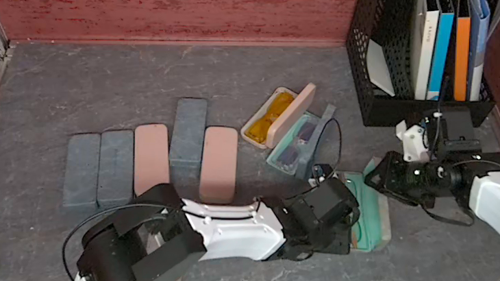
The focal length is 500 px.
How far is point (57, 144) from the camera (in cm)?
105.0
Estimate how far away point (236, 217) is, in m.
0.610
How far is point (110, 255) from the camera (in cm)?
52.8
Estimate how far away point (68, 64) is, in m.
1.194
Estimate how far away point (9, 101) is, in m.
1.120
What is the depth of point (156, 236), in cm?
57.0
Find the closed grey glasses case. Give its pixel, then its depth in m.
(83, 151), 0.999 m
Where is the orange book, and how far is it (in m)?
(461, 29), 0.894 m
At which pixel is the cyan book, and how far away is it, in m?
(441, 68), 0.962 m
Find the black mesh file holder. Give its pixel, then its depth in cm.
(379, 44), 121.9 cm
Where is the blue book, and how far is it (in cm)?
(479, 26), 86.7 cm
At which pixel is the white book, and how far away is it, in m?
(425, 31), 0.897 m
